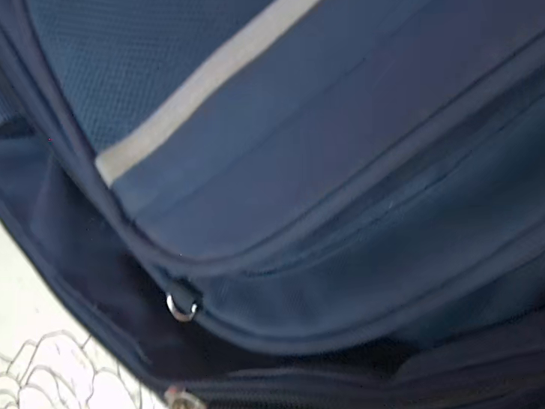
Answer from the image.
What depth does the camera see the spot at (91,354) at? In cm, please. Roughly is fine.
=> 23
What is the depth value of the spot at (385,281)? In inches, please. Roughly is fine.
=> 5
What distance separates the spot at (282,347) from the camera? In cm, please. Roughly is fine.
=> 15
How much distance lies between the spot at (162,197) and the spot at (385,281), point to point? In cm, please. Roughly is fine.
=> 7
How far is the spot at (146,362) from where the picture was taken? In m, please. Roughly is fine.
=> 0.16
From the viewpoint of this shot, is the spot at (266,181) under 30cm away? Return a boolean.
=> true
